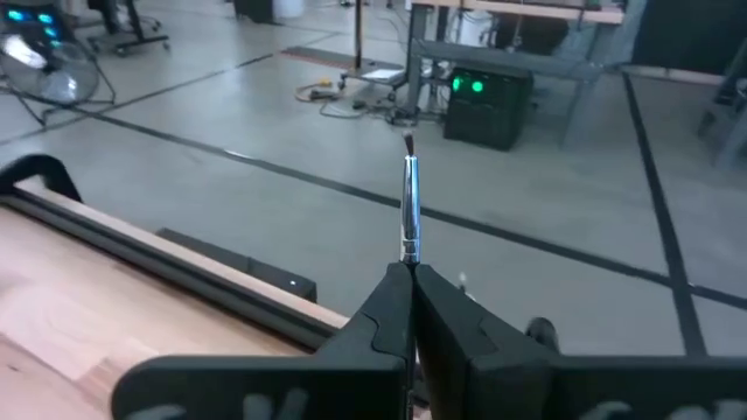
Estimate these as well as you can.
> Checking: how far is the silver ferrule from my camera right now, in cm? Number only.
11.1
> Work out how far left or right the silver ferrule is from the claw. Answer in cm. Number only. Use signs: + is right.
0.1
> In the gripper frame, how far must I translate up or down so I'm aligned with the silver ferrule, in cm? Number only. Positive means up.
0.5
